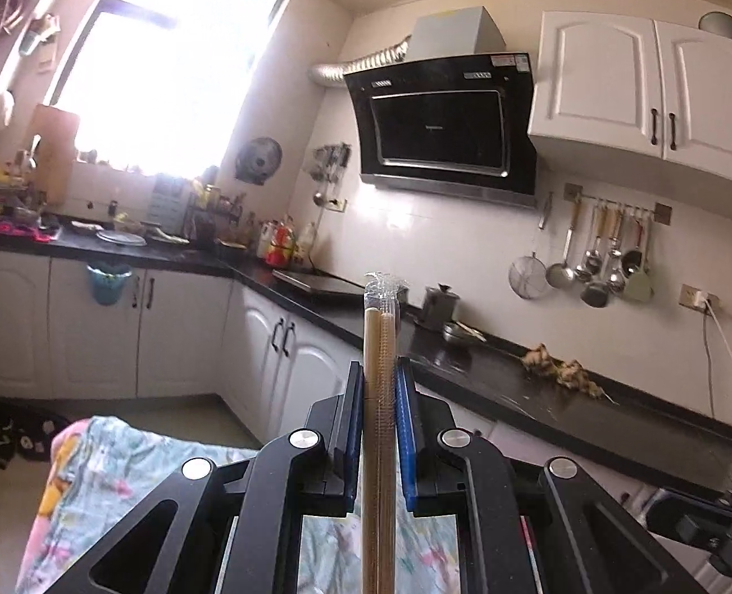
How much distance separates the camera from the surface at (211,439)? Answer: That's 127.3 cm.
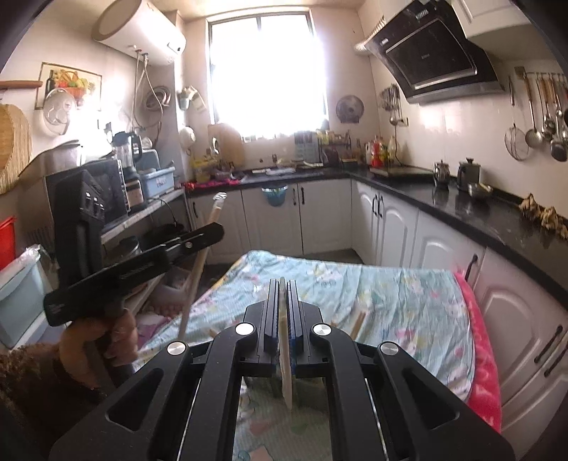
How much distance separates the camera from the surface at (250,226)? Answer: That's 166.8 cm.
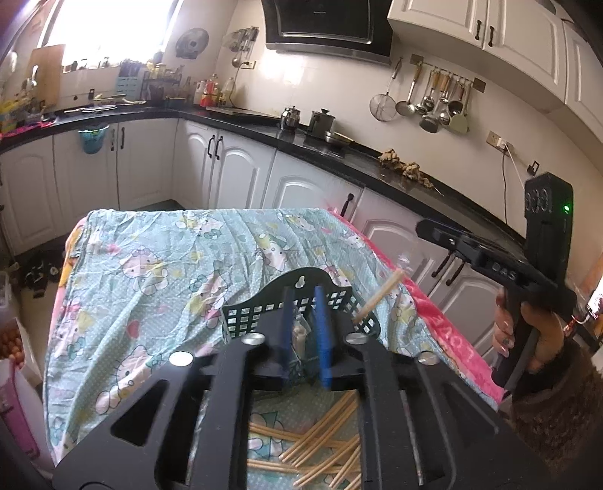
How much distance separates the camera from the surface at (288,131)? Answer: That's 111.8 cm.
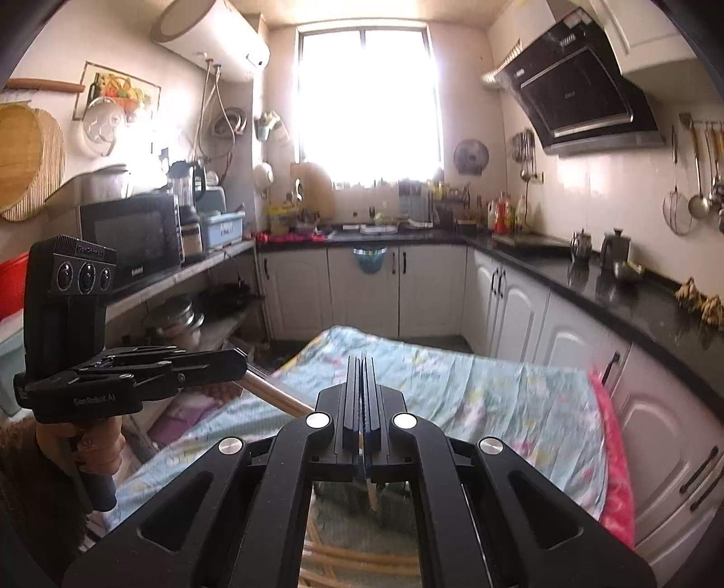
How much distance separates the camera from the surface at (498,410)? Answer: That's 46.6 cm.
